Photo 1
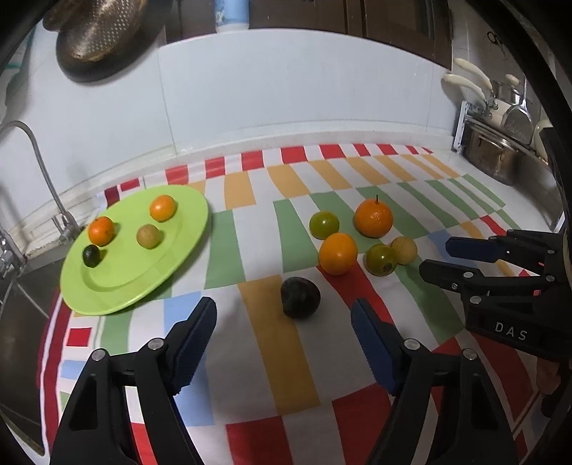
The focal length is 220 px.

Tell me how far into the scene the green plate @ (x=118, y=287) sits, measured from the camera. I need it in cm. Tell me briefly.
I'd estimate 17.4 cm.
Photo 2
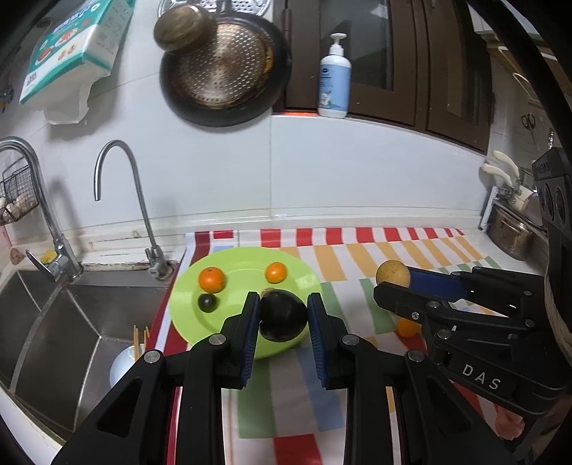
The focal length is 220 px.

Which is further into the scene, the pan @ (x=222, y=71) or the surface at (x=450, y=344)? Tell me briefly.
My answer is the pan @ (x=222, y=71).
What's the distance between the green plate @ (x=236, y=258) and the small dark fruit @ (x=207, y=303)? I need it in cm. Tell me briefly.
Roughly 11.7 cm.
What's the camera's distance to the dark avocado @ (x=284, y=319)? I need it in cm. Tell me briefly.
11.1 cm, roughly.
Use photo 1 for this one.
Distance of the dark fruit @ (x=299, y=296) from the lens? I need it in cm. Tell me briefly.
Around 14.5 cm.
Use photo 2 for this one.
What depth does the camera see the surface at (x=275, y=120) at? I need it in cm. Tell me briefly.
About 35.2 cm from the camera.
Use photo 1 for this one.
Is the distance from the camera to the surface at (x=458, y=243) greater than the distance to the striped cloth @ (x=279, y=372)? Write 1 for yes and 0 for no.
1
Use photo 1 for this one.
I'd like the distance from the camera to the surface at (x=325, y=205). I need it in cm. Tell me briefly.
I'd estimate 26.1 cm.
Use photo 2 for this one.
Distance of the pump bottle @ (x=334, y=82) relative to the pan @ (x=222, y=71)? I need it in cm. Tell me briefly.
The distance is about 20.7 cm.
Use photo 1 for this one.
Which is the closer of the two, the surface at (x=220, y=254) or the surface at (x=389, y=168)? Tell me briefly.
Should be the surface at (x=220, y=254).
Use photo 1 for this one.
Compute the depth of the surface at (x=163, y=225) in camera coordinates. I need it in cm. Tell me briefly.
24.4 cm from the camera.
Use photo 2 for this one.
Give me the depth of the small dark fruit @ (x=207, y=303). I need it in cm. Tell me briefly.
I'd say 27.8 cm.
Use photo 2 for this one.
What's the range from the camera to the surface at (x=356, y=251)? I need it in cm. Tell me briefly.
About 42.9 cm from the camera.
